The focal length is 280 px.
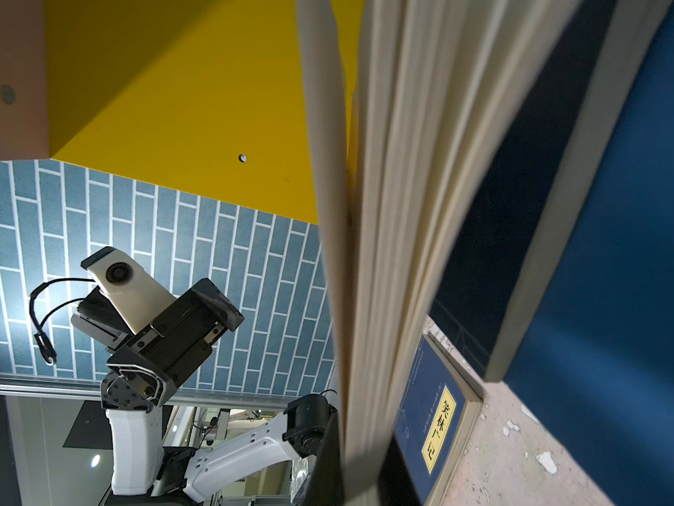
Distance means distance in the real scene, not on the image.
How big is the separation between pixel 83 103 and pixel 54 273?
64.4 cm

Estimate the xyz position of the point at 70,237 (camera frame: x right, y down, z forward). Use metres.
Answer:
(-0.561, -0.029, 0.645)

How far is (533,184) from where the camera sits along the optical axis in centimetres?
9.1

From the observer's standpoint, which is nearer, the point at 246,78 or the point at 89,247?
the point at 246,78

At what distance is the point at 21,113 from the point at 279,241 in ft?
1.694

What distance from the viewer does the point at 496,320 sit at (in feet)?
0.322

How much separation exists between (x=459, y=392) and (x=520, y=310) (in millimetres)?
244

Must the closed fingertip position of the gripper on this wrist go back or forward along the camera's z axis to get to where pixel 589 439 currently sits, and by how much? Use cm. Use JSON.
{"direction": "back", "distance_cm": 2.2}

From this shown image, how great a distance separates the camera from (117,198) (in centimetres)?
63.2

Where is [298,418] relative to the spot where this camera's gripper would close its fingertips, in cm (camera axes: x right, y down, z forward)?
(-6.9, 21.0, 38.9)

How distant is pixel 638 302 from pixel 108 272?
1.173ft

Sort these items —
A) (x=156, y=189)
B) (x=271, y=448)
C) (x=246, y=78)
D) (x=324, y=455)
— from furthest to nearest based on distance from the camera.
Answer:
(x=156, y=189) > (x=271, y=448) > (x=246, y=78) > (x=324, y=455)

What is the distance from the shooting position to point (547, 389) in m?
0.085

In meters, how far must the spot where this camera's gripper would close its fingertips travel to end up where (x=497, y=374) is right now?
0.057

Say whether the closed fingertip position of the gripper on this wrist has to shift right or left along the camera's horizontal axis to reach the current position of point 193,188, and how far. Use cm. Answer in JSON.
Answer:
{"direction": "left", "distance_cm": 12.0}

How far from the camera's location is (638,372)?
0.209 ft

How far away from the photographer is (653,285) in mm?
65

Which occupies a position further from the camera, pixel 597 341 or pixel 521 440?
pixel 521 440

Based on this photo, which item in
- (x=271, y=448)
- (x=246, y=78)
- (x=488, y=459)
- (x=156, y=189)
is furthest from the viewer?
(x=156, y=189)

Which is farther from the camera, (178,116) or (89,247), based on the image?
(89,247)

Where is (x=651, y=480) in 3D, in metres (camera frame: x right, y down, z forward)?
(0.071, 0.048, 0.057)

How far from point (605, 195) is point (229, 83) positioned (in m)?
0.237

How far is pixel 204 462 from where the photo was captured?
1.539 feet

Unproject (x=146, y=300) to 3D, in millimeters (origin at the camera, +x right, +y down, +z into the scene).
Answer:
(-194, 46, 305)

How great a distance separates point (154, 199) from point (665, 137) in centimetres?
74.4

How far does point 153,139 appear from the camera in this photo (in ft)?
0.746

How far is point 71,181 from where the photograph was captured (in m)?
0.612
